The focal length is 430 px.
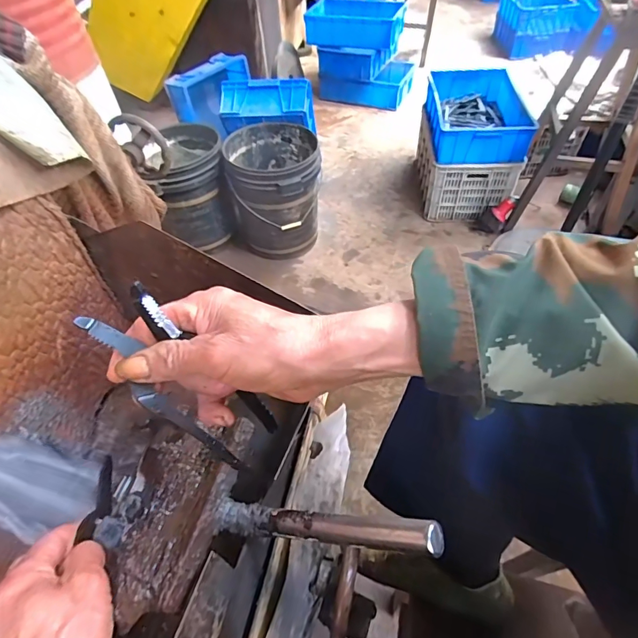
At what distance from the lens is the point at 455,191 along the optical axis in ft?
6.112

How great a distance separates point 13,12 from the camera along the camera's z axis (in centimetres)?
127.9

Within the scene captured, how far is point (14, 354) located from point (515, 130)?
5.844 ft

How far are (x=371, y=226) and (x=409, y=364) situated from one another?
1.830 meters

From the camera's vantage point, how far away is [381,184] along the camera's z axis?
2264 millimetres

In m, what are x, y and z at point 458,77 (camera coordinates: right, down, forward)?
(0.652, -1.126, 1.983)

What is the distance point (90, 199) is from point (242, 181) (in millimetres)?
1073

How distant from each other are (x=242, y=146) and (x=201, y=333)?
1.697 meters

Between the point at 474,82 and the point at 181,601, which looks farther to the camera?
the point at 474,82

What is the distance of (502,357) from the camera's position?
258mm

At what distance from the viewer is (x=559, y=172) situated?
2.082 metres

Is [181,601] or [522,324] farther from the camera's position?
[181,601]

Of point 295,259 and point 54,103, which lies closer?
point 54,103

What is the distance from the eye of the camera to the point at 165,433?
1.617 ft

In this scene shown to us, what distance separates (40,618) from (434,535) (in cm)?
22.0

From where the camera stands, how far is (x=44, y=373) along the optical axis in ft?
1.479

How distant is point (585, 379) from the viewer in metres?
0.265

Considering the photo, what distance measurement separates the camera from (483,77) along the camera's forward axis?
78.79 inches

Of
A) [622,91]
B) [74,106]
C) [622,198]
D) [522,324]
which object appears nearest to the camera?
[522,324]

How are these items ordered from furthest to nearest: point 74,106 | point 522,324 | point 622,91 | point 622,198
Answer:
point 622,91
point 622,198
point 74,106
point 522,324

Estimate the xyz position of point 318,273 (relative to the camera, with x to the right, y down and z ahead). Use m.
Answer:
(-0.001, -0.192, 1.806)

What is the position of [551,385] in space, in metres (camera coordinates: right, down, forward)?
(0.148, 0.042, 0.271)

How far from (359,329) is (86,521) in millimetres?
255
